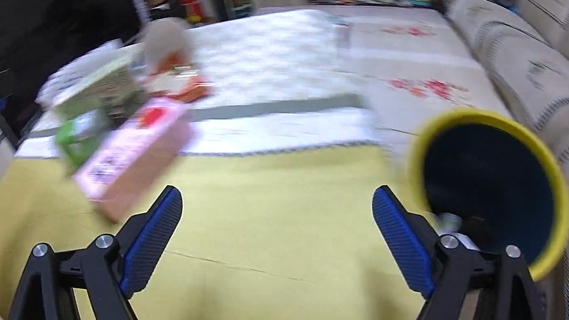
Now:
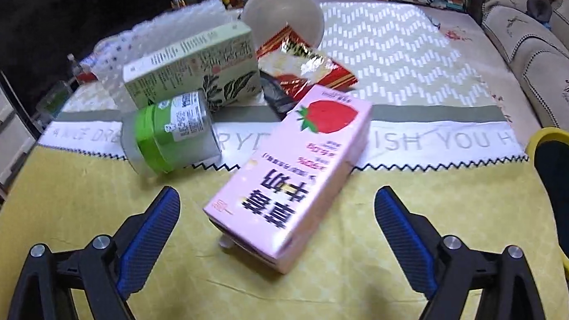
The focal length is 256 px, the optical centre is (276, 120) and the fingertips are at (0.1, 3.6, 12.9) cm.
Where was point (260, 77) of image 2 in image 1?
[144, 94]
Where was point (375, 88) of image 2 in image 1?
[229, 92]
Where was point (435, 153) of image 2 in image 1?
[253, 142]
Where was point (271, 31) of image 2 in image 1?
[159, 58]
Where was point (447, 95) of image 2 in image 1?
[297, 90]
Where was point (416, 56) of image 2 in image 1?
[285, 59]
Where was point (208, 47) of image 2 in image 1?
[103, 77]
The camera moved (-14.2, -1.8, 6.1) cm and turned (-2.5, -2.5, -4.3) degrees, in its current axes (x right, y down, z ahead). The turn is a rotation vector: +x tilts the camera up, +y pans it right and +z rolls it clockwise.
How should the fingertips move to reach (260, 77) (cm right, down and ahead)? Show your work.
Match in image 1: (144, 94)
Lens distortion: too large to triangulate
Depth ≈ 25.4 cm
Right of the camera = (x − centre x) × depth ÷ focal length = (260 − 276) × 25.4 ÷ 256 = -1.6 cm
Down from the camera = (y − centre y) × depth ÷ focal length = (77 − 120) × 25.4 ÷ 256 = -4.3 cm
Offset = (right, down, depth) − fingertips = (-1.6, -4.3, 25.4) − (0.1, 3.6, 12.9) = (-1.7, -7.9, 12.5) cm
Between the fingers? no
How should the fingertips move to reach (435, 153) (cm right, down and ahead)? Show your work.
Match in image 1: (253, 142)
Lens distortion: too large to triangulate
Depth ≈ 17.7 cm
Right of the camera ≈ 12.8 cm
Down from the camera ≈ 2.7 cm
Offset = (right, down, depth) − fingertips = (12.8, 2.7, 17.7) − (0.1, 3.6, 12.9) = (12.7, -0.9, 4.8) cm
Between the fingers? no
